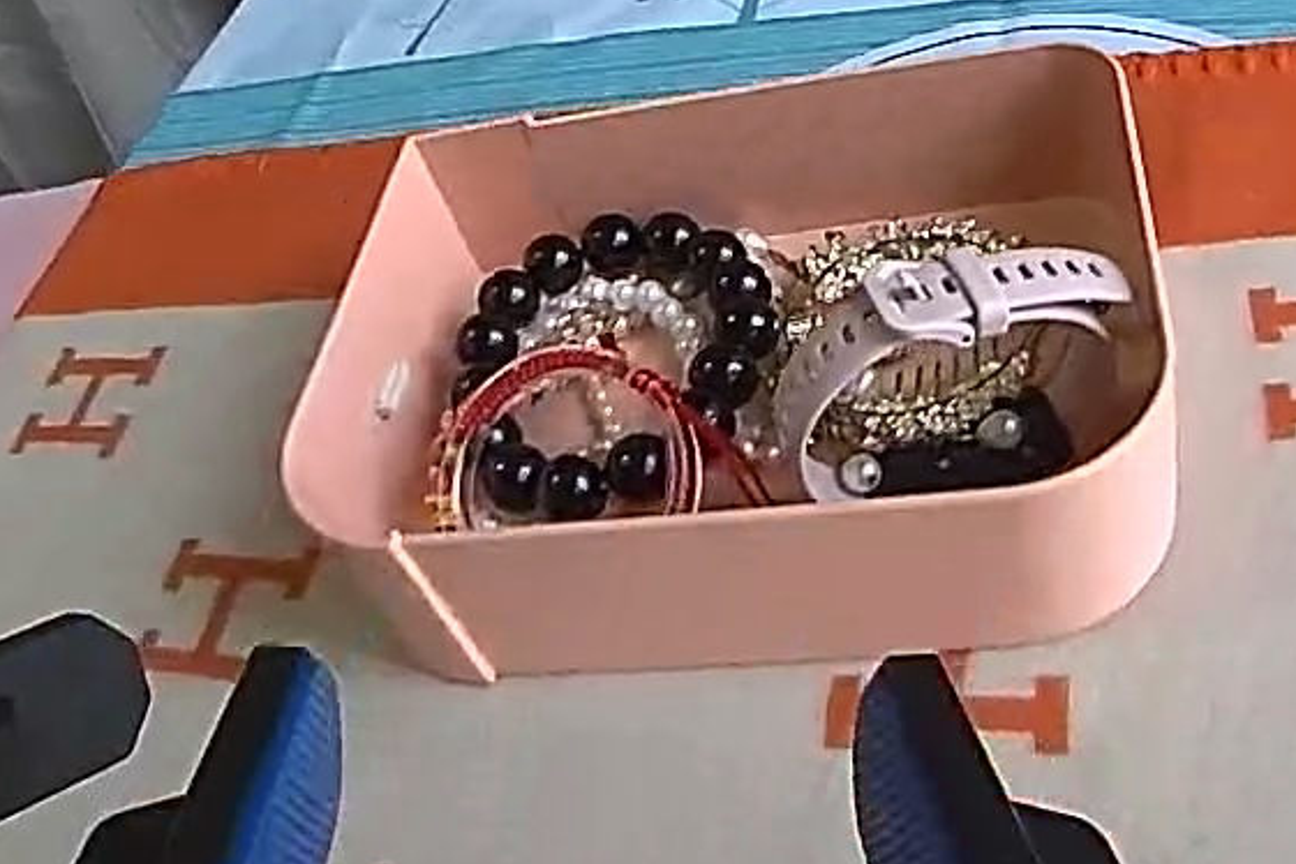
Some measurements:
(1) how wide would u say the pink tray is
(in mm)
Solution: 179
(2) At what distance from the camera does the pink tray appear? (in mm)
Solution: 324
